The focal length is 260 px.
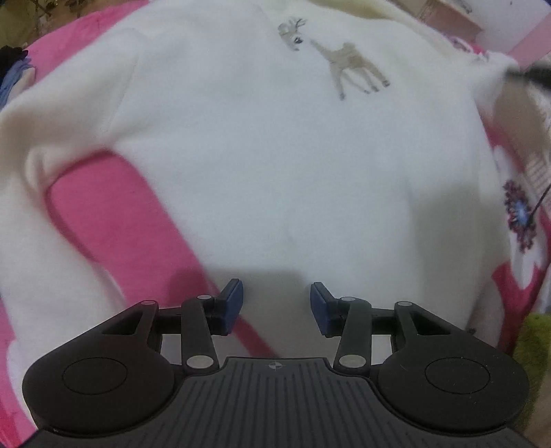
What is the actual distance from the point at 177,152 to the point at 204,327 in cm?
13.2

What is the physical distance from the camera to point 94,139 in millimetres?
160

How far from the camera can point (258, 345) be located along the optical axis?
15.0 cm

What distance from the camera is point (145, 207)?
0.543 feet

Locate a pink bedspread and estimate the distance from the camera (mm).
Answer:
(114, 220), 159 mm

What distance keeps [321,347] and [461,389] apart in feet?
0.397

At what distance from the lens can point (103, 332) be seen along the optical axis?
0.226 feet

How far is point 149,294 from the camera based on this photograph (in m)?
0.154

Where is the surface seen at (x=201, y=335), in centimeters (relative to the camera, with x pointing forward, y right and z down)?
(7.5, -2.4, 3.3)

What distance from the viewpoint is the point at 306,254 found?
0.166 meters

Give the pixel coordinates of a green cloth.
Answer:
(537, 338)

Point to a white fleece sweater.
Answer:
(269, 145)

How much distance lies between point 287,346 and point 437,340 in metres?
0.106

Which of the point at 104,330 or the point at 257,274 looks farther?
the point at 257,274

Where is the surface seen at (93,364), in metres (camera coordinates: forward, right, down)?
(0.050, -0.050, 0.037)

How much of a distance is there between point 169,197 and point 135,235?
0.117ft

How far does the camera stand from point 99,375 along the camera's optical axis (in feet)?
0.154

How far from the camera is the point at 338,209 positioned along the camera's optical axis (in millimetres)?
175

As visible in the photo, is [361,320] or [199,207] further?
[199,207]
